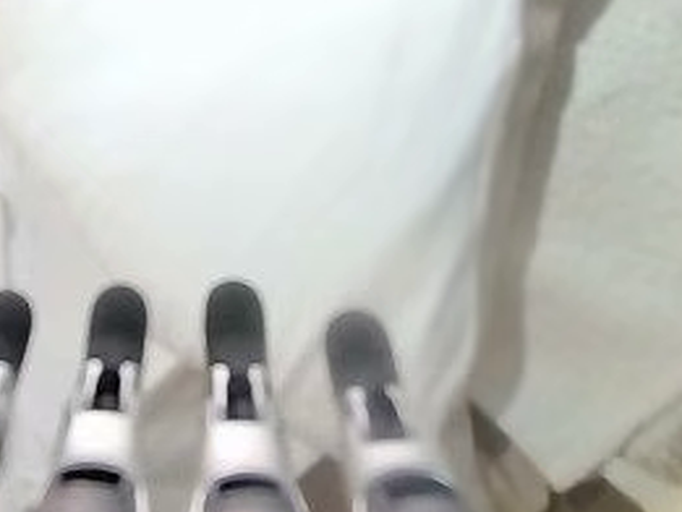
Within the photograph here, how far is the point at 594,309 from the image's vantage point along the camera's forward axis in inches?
22.09

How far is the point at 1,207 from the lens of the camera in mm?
1188

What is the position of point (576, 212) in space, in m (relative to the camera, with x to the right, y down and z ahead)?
(0.136, -0.029, 0.548)

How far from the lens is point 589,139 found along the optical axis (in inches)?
21.06

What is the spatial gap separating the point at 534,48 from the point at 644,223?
121 mm

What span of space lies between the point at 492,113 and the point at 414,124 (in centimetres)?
4.6

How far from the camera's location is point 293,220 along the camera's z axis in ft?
1.877

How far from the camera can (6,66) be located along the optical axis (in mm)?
985

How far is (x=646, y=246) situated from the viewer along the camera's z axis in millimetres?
546

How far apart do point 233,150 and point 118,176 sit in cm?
13.0

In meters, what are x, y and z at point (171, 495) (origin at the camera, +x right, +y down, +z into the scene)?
(-0.158, 0.221, 0.763)

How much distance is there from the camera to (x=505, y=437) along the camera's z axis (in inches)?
22.70

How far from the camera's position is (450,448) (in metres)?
0.563

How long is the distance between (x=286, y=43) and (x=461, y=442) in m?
0.306

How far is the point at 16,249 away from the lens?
1.050 m

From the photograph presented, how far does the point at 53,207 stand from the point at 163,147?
159 millimetres

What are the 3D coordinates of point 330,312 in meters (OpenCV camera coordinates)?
(-0.008, 0.035, 0.546)

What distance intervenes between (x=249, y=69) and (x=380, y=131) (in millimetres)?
137
